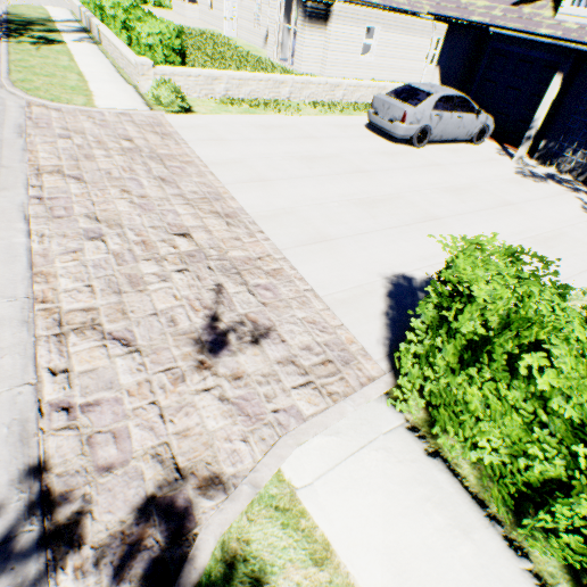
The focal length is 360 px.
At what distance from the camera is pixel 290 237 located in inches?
246

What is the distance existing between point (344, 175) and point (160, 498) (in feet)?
25.0

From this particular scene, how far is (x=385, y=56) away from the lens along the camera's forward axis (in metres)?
20.0

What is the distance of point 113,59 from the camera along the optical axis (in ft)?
47.8

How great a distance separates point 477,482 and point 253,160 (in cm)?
776

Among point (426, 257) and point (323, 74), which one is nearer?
point (426, 257)

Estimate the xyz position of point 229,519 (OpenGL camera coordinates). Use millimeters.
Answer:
(-476, -1710, -2840)

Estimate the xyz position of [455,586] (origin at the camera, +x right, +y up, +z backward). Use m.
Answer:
(1.19, -2.14, -2.63)

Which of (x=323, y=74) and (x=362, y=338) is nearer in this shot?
(x=362, y=338)

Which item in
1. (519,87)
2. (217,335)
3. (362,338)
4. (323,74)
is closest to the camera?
(217,335)

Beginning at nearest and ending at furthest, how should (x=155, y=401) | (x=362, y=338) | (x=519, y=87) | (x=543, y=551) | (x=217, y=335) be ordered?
(x=543, y=551)
(x=155, y=401)
(x=217, y=335)
(x=362, y=338)
(x=519, y=87)

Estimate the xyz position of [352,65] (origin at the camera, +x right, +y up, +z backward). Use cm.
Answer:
(325, 1249, -1948)

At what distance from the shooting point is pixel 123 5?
14.1 meters

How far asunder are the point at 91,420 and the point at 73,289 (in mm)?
1939

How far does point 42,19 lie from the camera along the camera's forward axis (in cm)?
1941

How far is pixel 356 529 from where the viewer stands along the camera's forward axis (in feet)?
9.38

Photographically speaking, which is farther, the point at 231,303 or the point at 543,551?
the point at 231,303

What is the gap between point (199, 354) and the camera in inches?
160

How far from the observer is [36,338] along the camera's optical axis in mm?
4033

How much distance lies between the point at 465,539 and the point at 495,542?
25cm

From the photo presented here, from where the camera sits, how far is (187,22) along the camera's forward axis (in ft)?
97.4

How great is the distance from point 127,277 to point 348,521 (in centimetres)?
385

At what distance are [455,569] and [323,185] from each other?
7033mm
